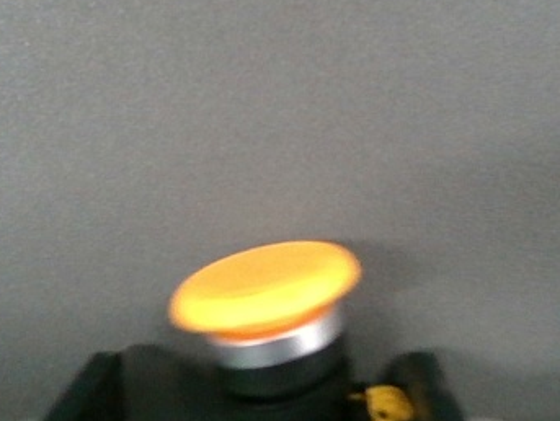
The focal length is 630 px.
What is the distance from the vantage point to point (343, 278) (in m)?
0.13

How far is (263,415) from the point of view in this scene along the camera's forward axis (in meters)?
0.13

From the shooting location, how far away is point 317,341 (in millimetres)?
131

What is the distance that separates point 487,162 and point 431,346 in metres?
0.05

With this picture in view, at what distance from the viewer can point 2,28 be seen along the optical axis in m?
0.15

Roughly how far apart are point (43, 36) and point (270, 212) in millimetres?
69

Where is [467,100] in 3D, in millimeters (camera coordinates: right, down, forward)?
(44, -26, 145)

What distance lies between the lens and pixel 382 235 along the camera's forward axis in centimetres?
15.2

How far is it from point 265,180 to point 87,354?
64mm

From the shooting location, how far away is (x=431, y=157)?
0.487 feet

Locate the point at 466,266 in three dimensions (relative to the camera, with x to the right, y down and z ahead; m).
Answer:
(0.045, 0.013, 0.152)

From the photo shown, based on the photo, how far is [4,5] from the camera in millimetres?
150

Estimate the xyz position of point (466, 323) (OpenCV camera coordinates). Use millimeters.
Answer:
(45, 27, 154)

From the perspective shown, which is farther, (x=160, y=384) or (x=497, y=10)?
(x=160, y=384)

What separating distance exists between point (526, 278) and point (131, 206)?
9.7 centimetres

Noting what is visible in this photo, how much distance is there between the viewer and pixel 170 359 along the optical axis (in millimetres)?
162

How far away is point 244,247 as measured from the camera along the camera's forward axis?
156mm

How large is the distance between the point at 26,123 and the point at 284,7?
0.226ft

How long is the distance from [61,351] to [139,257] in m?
0.03
